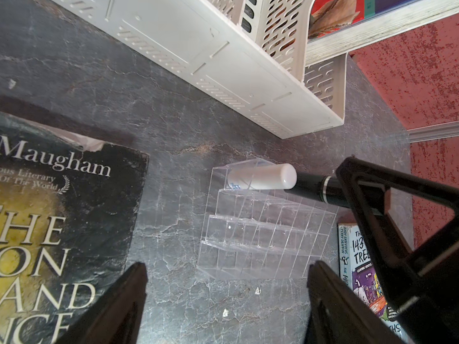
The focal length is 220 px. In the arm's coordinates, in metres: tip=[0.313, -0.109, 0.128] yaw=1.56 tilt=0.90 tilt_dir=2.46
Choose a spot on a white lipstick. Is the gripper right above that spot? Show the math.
White lipstick: at (262, 177)
Going straight down, the gripper lands at: (143, 234)
Offset right in the picture ≈ 0.069 m
Offset up in the picture ≈ 0.045 m
Picture right, in the arm's axes = (cos(yaw), sin(yaw)) = (cos(1.56), sin(1.56)) = (0.011, 1.000)
Picture up, in the arm's axes = (-sin(yaw), cos(yaw)) = (-1.000, 0.011)
Move = offset right × picture right + offset up × picture up = 0.069 × (0.011, 1.000) + 0.045 × (-1.000, 0.011) = (-0.044, 0.069) m
Target = tip + move = (0.313, -0.109) + (-0.044, 0.069) = (0.269, -0.040) m
Distance to move = √((-0.044)² + 0.069²) = 0.082 m
Lined up (within 0.02 m)? 0.082 ≥ 0.02, so no
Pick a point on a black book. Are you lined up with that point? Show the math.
Black book: at (5, 212)
Going straight down, the gripper lands at: (143, 234)
Offset right in the picture ≈ -0.085 m
Offset up in the picture ≈ 0.023 m
Picture right, in the arm's axes = (cos(yaw), sin(yaw)) = (cos(1.56), sin(1.56)) = (0.011, 1.000)
Picture up, in the arm's axes = (-sin(yaw), cos(yaw)) = (-1.000, 0.011)
Move = offset right × picture right + offset up × picture up = -0.085 × (0.011, 1.000) + 0.023 × (-1.000, 0.011) = (-0.024, -0.085) m
Target = tip + move = (0.313, -0.109) + (-0.024, -0.085) = (0.289, -0.194) m
Distance to move = √((-0.024)² + (-0.085)²) = 0.088 m
Lined up (within 0.02 m)? 0.088 ≥ 0.02, so no
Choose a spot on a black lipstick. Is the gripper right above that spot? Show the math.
Black lipstick: at (310, 188)
Going straight down, the gripper lands at: (143, 234)
Offset right in the picture ≈ 0.095 m
Offset up in the picture ≈ 0.036 m
Picture right, in the arm's axes = (cos(yaw), sin(yaw)) = (cos(1.56), sin(1.56)) = (0.011, 1.000)
Picture up, in the arm's axes = (-sin(yaw), cos(yaw)) = (-1.000, 0.011)
Move = offset right × picture right + offset up × picture up = 0.095 × (0.011, 1.000) + 0.036 × (-1.000, 0.011) = (-0.035, 0.095) m
Target = tip + move = (0.313, -0.109) + (-0.035, 0.095) = (0.278, -0.014) m
Distance to move = √((-0.035)² + 0.095²) = 0.101 m
Lined up (within 0.02 m)? 0.101 ≥ 0.02, so no
